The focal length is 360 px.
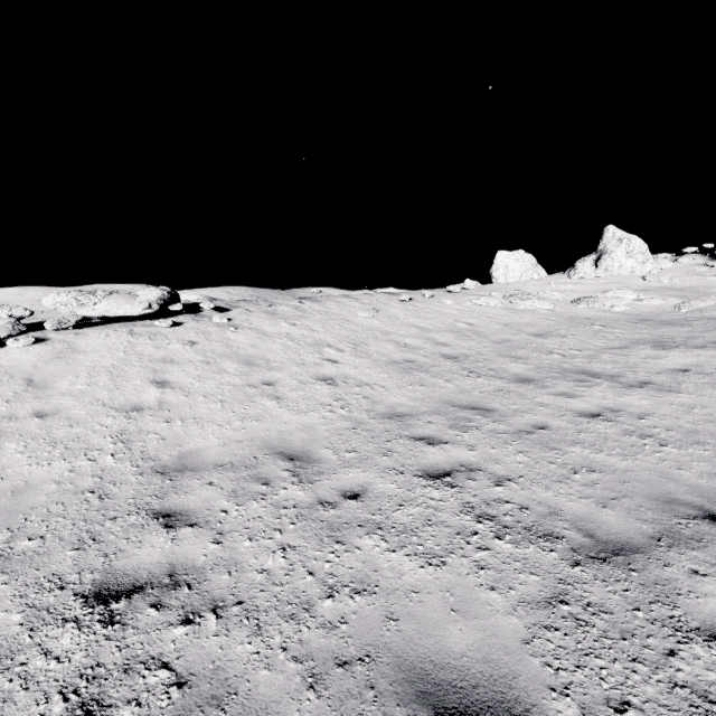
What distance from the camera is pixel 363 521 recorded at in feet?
14.8

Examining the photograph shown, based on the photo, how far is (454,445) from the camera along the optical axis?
6250 millimetres

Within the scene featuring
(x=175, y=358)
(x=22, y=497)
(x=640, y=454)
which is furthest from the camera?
(x=175, y=358)

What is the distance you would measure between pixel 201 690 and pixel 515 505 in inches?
155

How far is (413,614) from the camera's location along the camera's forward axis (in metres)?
3.33

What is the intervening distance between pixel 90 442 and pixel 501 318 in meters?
13.6

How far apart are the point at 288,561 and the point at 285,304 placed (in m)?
12.5

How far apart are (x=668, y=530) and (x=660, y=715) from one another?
2.37 meters

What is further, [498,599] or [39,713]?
[498,599]

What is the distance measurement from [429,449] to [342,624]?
3.30 meters

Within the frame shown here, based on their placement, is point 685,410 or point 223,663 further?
point 685,410

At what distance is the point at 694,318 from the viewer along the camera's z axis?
1336cm

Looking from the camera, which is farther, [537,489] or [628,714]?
[537,489]

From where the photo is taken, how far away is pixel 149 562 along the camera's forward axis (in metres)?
3.87

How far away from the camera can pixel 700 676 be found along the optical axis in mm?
2746

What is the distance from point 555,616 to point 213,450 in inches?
205

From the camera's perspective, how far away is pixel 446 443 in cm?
633

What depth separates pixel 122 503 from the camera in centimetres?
474

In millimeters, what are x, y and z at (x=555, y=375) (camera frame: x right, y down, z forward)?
(5339, 469, 9680)

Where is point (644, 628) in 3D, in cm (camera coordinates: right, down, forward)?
(250, 236, 312)

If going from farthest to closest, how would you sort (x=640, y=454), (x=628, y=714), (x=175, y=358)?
1. (x=175, y=358)
2. (x=640, y=454)
3. (x=628, y=714)

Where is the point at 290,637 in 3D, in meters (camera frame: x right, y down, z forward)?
(-0.60, 2.47, 3.16)

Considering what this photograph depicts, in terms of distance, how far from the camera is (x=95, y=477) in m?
5.27
